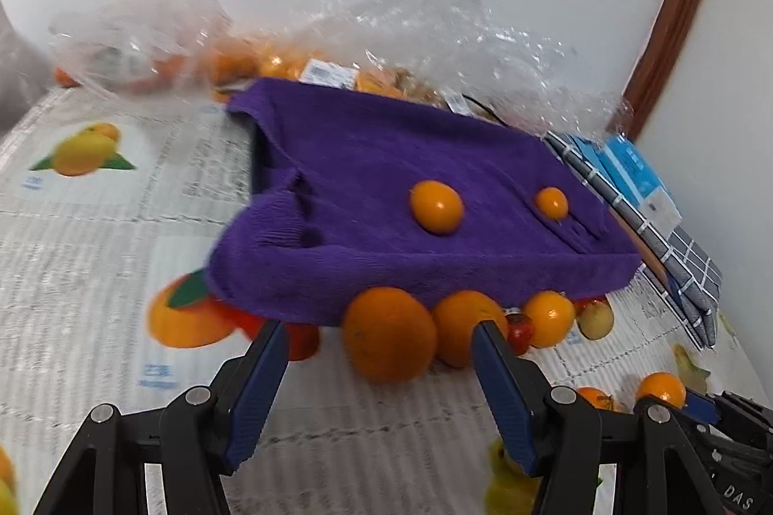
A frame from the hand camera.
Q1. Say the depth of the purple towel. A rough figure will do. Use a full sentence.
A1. The distance between the lens and the purple towel is 201 millimeters.

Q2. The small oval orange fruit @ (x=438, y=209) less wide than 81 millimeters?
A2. yes

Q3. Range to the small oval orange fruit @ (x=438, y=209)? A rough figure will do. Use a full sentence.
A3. Relative to the camera, the small oval orange fruit @ (x=438, y=209) sits at a depth of 221 millimeters.

